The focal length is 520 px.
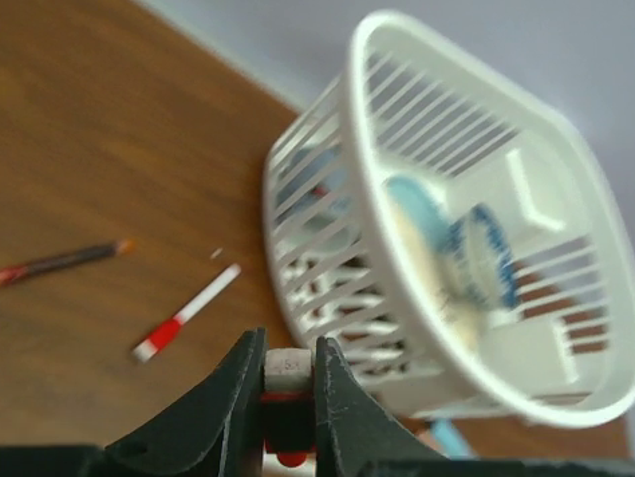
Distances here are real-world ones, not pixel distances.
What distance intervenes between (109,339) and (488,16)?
0.427 metres

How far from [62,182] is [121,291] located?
8.8 cm

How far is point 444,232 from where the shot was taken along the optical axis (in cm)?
55.8

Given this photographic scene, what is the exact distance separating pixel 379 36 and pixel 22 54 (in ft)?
0.891

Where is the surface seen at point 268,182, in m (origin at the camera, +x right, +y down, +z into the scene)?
(-0.043, -0.048, 0.462)

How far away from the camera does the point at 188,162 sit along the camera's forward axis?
1.462 feet

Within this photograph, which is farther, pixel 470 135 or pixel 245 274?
pixel 470 135

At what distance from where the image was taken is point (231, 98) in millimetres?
509

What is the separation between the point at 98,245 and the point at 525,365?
16.69 inches

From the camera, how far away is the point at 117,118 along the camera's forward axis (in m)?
0.419

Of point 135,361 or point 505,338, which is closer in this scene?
point 135,361

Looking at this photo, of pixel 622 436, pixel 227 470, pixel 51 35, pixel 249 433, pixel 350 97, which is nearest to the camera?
pixel 227 470

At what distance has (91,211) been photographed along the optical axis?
1.232 ft

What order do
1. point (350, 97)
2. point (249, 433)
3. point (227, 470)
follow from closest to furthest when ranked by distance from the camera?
point (227, 470) < point (249, 433) < point (350, 97)

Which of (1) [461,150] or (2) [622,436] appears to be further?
(2) [622,436]

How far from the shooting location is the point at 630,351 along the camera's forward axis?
0.506 metres

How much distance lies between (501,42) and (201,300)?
373mm

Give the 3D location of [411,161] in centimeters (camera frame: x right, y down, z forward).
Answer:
(10.9, -8.8, 60.5)

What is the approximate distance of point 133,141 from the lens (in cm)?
42.0

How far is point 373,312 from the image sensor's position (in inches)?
13.98

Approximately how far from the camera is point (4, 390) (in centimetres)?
29.8

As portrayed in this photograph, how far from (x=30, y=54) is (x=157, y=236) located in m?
0.164

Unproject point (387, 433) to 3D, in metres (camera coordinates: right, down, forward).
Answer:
(0.011, 0.030, 0.079)
